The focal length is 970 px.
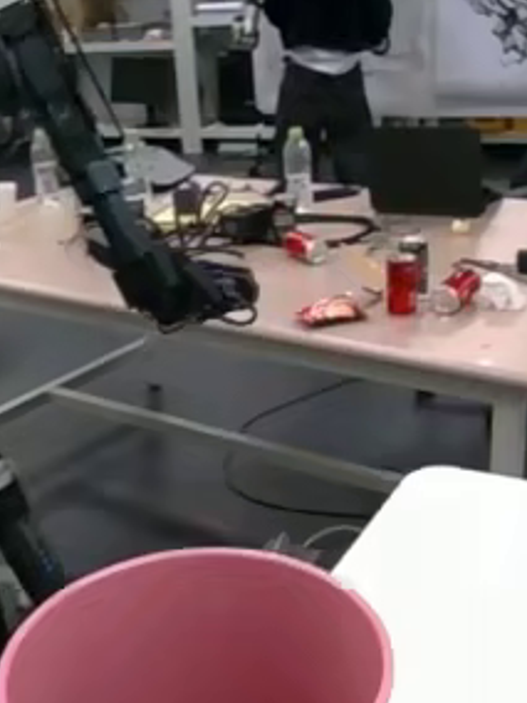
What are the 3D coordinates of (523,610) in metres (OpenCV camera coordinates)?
(0.208, 0.208, 0.771)

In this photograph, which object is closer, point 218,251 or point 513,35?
point 218,251

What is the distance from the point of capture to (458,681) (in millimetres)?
695

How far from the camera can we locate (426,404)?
10.367 feet

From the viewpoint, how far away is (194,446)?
2.931 m

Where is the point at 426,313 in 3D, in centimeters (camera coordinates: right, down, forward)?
(28.7, -6.5, 174.3)

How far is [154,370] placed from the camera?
3.621 metres

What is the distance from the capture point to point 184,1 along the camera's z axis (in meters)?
7.304

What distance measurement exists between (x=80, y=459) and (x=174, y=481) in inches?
13.90

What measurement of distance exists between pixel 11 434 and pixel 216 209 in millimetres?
1183

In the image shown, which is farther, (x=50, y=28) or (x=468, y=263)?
(x=468, y=263)

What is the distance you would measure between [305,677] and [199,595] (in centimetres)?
6.5

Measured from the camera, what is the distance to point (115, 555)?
238.8 centimetres

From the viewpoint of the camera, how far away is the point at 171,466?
281.8cm

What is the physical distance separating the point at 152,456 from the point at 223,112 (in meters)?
5.152

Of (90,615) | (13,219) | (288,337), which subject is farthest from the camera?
(13,219)

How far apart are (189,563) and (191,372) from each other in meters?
3.113

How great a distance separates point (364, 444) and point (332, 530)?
1.737 feet

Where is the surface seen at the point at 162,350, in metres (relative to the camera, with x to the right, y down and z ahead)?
(-0.402, 0.000, 3.823)

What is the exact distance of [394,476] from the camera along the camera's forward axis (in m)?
2.336

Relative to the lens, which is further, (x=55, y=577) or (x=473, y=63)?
(x=473, y=63)

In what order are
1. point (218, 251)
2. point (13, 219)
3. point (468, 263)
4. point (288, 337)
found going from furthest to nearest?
point (13, 219), point (218, 251), point (468, 263), point (288, 337)

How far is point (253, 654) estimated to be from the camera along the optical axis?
472mm
